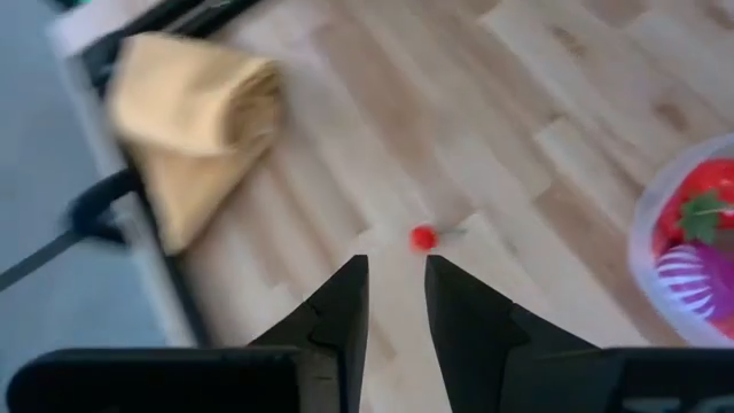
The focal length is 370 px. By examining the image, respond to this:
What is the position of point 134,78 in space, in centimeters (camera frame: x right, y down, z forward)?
(-26.0, -14.5, 40.6)

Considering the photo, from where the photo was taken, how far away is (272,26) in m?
0.448

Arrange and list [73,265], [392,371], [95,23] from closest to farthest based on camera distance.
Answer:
1. [392,371]
2. [95,23]
3. [73,265]

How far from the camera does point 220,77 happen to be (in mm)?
376

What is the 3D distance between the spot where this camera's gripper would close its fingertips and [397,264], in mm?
238

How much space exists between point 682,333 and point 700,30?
0.935 ft

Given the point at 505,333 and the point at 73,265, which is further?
the point at 73,265

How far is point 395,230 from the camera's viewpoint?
354 mm

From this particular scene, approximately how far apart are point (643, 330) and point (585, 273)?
59mm

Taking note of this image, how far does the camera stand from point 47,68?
5.538ft

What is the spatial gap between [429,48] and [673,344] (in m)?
0.346

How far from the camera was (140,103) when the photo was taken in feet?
1.286

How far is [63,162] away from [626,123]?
1.927 meters

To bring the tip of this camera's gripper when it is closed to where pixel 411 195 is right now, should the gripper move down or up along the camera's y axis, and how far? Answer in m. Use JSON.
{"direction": "up", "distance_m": 0.033}

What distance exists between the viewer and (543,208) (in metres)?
0.333

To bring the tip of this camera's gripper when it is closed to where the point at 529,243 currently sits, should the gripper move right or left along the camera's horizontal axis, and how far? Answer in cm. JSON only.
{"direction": "right", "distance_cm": 13.1}

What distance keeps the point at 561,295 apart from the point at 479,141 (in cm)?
15.6

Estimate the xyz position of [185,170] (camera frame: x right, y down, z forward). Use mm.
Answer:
(-193, -41, 387)

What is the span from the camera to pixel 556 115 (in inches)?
13.88

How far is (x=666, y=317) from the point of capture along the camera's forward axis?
272 millimetres

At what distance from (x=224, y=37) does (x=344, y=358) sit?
0.498m

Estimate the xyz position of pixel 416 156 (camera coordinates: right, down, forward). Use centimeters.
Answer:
(4.6, -5.2, 36.9)

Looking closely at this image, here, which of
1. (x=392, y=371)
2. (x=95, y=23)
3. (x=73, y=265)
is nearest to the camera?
(x=392, y=371)

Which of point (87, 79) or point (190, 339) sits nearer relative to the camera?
point (190, 339)

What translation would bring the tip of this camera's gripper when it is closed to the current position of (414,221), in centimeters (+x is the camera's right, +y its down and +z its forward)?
(3.2, -0.7, 24.2)

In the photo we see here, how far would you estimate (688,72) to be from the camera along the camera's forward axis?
0.339m

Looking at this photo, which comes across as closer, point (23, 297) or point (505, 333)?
point (505, 333)
